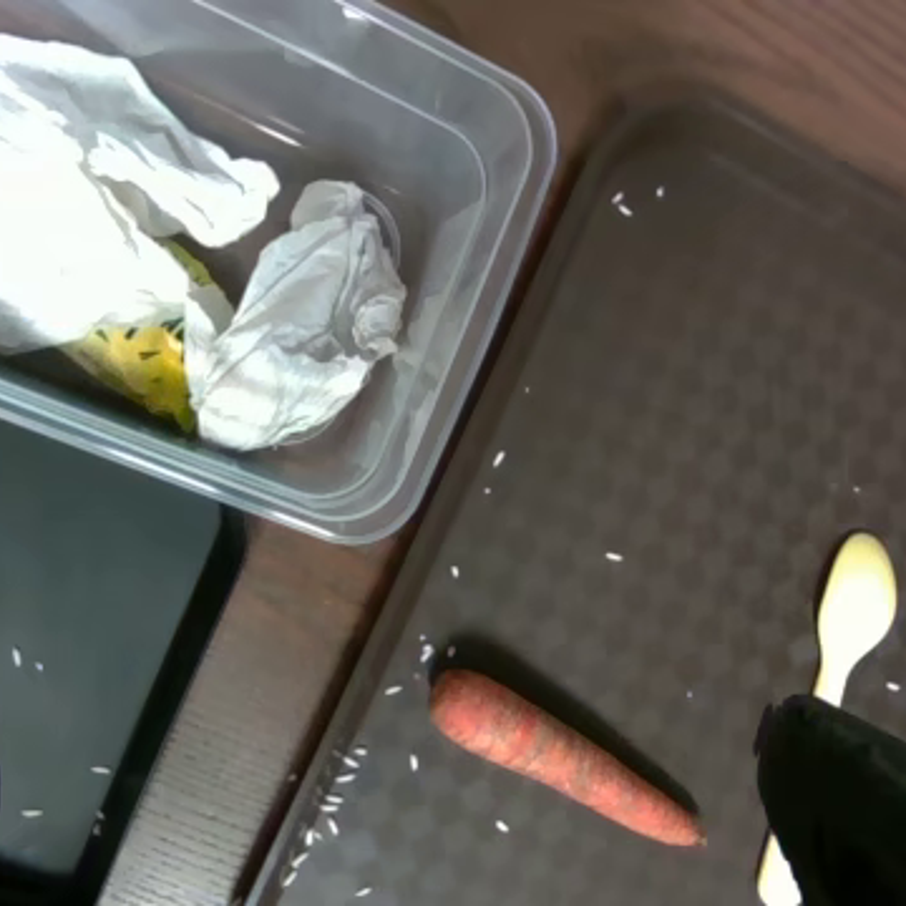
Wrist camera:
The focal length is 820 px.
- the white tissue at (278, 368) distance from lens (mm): 259
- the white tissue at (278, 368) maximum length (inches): 3.5
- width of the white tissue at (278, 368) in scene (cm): 4.9
